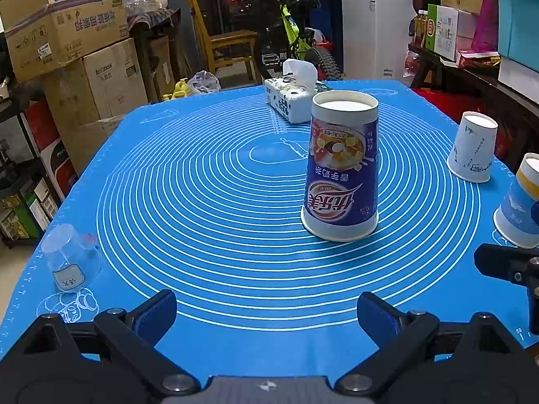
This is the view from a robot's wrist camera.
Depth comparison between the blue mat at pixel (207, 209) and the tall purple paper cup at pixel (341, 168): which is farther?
the blue mat

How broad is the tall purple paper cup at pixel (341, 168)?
about 6.0 cm

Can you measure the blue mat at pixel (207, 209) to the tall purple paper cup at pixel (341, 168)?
about 16.3 cm

